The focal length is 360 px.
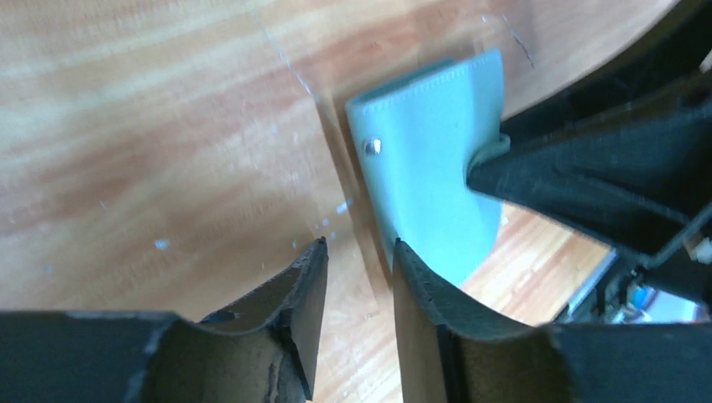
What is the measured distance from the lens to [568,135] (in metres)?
0.140

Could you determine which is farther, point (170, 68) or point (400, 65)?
point (400, 65)

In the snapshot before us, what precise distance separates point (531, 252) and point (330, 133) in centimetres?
19.3

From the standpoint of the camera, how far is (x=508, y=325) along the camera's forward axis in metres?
0.071

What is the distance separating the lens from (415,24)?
6.03 inches

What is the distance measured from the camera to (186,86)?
0.109 meters

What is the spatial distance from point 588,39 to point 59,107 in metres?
0.286

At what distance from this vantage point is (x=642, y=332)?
3.4 cm

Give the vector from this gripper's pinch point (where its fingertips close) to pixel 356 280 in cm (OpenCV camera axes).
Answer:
(-0.1, 1.7, 1.9)

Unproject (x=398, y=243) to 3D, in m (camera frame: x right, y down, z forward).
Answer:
(0.014, 0.015, 0.143)

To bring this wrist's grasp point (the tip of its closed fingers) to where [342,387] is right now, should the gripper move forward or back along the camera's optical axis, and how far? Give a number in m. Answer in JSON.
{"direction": "forward", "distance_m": 0.032}

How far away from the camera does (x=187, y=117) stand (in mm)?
111

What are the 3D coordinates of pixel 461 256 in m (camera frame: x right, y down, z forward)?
(0.050, 0.026, 0.184)

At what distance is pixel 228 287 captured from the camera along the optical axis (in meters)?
0.133

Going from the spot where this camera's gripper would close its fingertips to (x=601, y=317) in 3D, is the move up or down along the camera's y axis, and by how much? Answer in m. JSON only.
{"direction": "down", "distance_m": 0.102}

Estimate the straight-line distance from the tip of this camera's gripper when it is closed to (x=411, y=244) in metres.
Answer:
0.024

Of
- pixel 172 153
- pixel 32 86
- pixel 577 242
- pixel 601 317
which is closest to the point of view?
pixel 32 86

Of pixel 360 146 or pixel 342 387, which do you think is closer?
pixel 360 146

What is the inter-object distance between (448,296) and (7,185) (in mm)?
114

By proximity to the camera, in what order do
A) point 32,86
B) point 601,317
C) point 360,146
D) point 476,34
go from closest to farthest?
point 32,86
point 360,146
point 476,34
point 601,317

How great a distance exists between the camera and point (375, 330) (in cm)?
18.5

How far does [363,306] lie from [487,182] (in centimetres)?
8.2

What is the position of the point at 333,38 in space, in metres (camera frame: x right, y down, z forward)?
(-0.011, -0.061, 0.133)

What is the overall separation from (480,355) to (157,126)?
0.106 meters

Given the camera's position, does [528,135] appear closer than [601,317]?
Yes

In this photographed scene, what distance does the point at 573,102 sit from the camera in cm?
16.5

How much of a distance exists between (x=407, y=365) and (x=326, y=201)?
0.069 metres
